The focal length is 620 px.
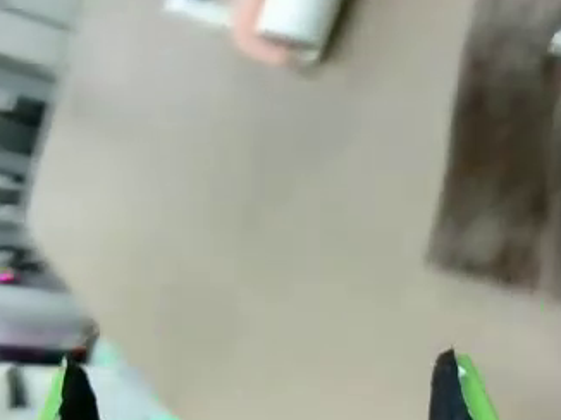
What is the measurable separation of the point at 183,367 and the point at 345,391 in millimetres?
178

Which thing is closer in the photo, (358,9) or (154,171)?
(358,9)

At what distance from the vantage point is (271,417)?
1.426 ft

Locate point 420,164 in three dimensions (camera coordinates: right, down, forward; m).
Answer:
(0.085, -0.027, 0.373)

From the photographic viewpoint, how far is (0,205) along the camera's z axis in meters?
2.01

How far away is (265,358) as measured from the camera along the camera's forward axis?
447 millimetres

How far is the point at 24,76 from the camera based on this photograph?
2.06 m

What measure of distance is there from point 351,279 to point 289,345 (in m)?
0.07

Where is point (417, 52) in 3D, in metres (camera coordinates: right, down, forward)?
(0.088, -0.099, 0.386)

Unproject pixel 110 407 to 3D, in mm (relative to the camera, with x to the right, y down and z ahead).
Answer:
(-213, 253, 755)

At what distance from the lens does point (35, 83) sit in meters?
2.10

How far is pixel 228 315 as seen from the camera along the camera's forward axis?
483 mm

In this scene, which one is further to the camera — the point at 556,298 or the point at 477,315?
the point at 477,315

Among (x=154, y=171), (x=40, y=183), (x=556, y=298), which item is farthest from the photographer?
(x=40, y=183)

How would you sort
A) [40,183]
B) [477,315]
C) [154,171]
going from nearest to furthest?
[477,315], [154,171], [40,183]

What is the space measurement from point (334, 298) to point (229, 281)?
0.360 feet

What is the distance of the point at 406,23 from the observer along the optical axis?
0.39 metres

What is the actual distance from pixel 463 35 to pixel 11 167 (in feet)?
6.16

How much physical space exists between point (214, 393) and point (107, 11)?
0.49 metres

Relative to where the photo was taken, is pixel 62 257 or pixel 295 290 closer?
pixel 295 290

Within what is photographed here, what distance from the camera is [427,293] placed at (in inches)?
14.09

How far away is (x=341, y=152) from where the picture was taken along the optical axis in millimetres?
421

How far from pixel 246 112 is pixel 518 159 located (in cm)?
24.6
